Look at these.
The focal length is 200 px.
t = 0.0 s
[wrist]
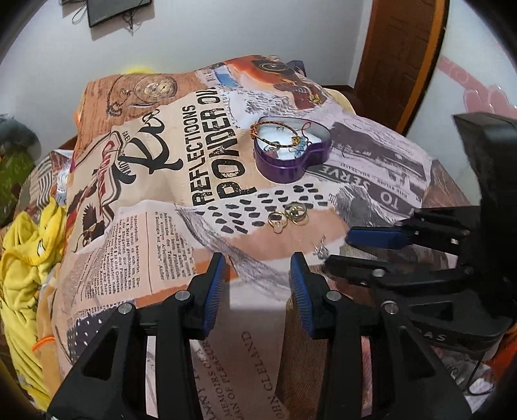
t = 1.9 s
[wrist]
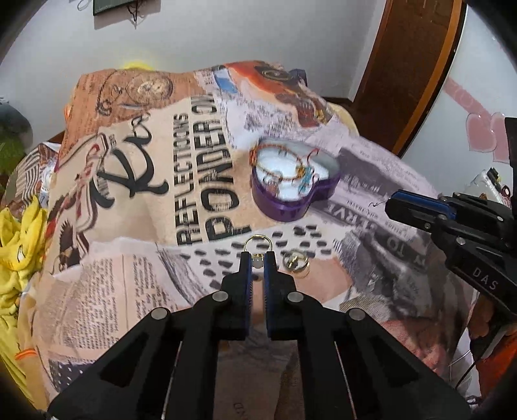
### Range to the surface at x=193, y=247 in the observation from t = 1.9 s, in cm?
16.3cm

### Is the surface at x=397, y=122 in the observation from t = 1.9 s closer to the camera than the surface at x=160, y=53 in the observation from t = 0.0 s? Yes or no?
no

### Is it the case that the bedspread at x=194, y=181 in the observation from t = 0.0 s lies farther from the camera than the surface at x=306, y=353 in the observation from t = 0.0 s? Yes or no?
yes

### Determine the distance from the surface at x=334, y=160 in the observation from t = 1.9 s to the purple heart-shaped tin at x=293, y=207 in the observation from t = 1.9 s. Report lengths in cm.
8.4cm

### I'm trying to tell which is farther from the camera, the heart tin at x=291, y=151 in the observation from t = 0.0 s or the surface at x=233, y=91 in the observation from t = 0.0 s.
the surface at x=233, y=91 in the observation from t = 0.0 s

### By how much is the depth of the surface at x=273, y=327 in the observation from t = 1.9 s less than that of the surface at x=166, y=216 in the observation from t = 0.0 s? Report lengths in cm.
9.4cm

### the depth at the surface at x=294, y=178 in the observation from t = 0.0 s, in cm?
22.2cm

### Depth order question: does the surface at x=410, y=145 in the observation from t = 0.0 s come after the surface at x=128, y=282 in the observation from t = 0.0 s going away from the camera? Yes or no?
yes

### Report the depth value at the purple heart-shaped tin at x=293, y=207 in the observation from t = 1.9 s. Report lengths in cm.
18.1cm

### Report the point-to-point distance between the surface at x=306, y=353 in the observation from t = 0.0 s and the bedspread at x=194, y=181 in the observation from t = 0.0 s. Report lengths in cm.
19.8cm

